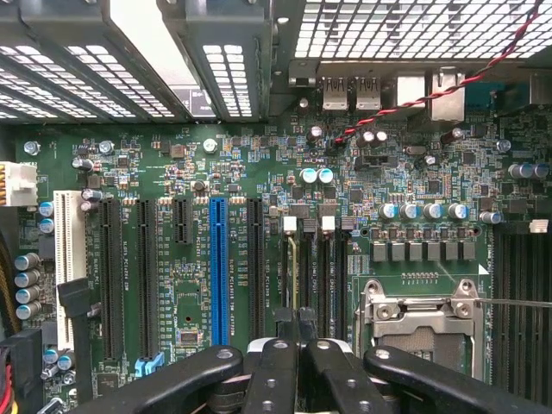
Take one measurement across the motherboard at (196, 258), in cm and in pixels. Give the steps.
Actual size ≈ 26.6 cm
Endpoints: (35, 268), (493, 242)
Apparent size = sqrt((493 - 35)^2 + (268 - 242)^2) = 459 px
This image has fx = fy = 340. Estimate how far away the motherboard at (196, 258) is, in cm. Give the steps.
Distance from the camera = focal length * actual size / apparent size = 340 * 26.6 / 459 = 19.7 cm
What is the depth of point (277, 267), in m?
0.196
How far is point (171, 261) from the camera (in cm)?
19.5
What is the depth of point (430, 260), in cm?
19.8
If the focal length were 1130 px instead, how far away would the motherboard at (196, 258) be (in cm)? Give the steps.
Distance from the camera = focal length * actual size / apparent size = 1130 * 26.6 / 459 = 65.5 cm
